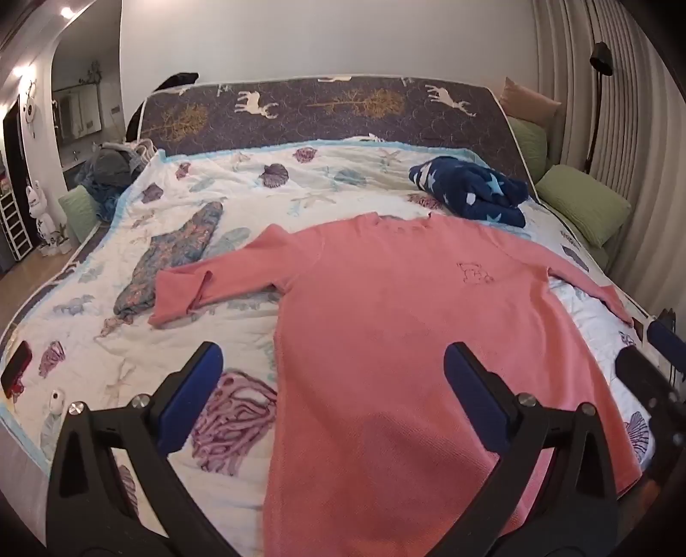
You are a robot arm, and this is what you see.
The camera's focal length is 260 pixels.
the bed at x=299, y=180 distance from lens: 82.4 cm
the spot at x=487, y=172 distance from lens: 43.3 cm
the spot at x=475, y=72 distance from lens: 101.6 cm
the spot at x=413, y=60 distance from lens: 103.3 cm
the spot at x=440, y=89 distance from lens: 103.5 cm
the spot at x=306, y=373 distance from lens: 21.1 cm
